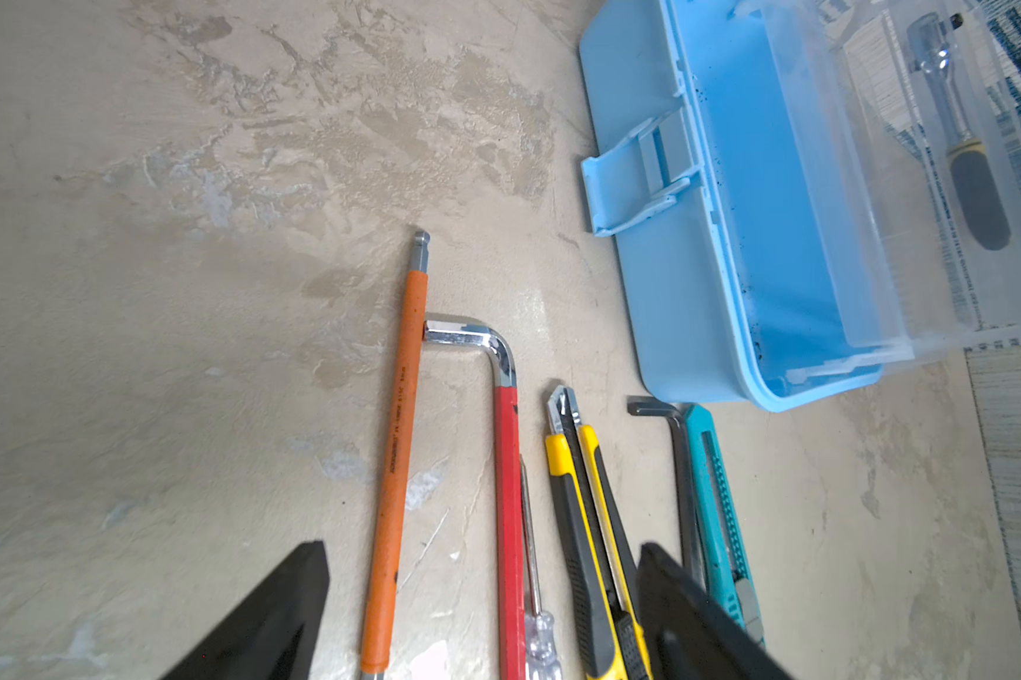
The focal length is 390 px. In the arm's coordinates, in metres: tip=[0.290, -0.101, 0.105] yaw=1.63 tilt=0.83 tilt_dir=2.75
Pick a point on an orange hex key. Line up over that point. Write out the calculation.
Orange hex key: at (397, 451)
Going straight down, the gripper lands at: (389, 520)
Gap right in the image ≈ 0.003 m
Gap up in the image ≈ 0.026 m
Image right, in the arm's axes = (cos(yaw), sin(yaw)) = (cos(1.63), sin(1.63)) = (-0.059, 0.998)
Image up, in the arm's axes = (-sin(yaw), cos(yaw)) = (-0.998, -0.059)
Move = gap right × image right + gap up × image up = 0.003 × (-0.059, 0.998) + 0.026 × (-0.998, -0.059) = (-0.026, 0.001) m
Target = tip + move = (0.290, -0.101) + (-0.026, 0.001) = (0.264, -0.100) m
Length of the move = √((-0.026)² + 0.001²) = 0.026 m
Lined up already (within 0.02 m)? 0.026 ≥ 0.02, so no
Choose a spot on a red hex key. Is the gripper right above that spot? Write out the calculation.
Red hex key: at (507, 488)
Going straight down, the gripper lands at: (389, 520)
Gap right in the image ≈ 0.058 m
Gap up in the image ≈ 0.010 m
Image right, in the arm's axes = (cos(yaw), sin(yaw)) = (cos(1.63), sin(1.63)) = (-0.059, 0.998)
Image up, in the arm's axes = (-sin(yaw), cos(yaw)) = (-0.998, -0.059)
Move = gap right × image right + gap up × image up = 0.058 × (-0.059, 0.998) + 0.010 × (-0.998, -0.059) = (-0.013, 0.057) m
Target = tip + move = (0.290, -0.101) + (-0.013, 0.057) = (0.277, -0.044) m
Length of the move = √((-0.013)² + 0.057²) = 0.058 m
Lined up (within 0.02 m)? 0.058 ≥ 0.02, so no
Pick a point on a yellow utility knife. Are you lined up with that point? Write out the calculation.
Yellow utility knife: at (584, 518)
Going straight down, the gripper lands at: (389, 520)
Gap right in the image ≈ 0.099 m
Gap up in the image ≈ -0.006 m
Image right, in the arm's axes = (cos(yaw), sin(yaw)) = (cos(1.63), sin(1.63)) = (-0.059, 0.998)
Image up, in the arm's axes = (-sin(yaw), cos(yaw)) = (-0.998, -0.059)
Move = gap right × image right + gap up × image up = 0.099 × (-0.059, 0.998) + (-0.006) × (-0.998, -0.059) = (0.000, 0.099) m
Target = tip + move = (0.290, -0.101) + (0.000, 0.099) = (0.290, -0.002) m
Length of the move = √(0.000² + 0.099²) = 0.099 m
Lined up (within 0.02 m)? 0.099 ≥ 0.02, so no
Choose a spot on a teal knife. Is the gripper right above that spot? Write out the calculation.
Teal knife: at (716, 488)
Going straight down, the gripper lands at: (389, 520)
Gap right in the image ≈ 0.214 m
Gap up in the image ≈ 0.003 m
Image right, in the arm's axes = (cos(yaw), sin(yaw)) = (cos(1.63), sin(1.63)) = (-0.059, 0.998)
Image up, in the arm's axes = (-sin(yaw), cos(yaw)) = (-0.998, -0.059)
Move = gap right × image right + gap up × image up = 0.214 × (-0.059, 0.998) + 0.003 × (-0.998, -0.059) = (-0.016, 0.213) m
Target = tip + move = (0.290, -0.101) + (-0.016, 0.213) = (0.274, 0.112) m
Length of the move = √((-0.016)² + 0.213²) = 0.214 m
Lined up (within 0.02 m)? 0.214 ≥ 0.02, so no
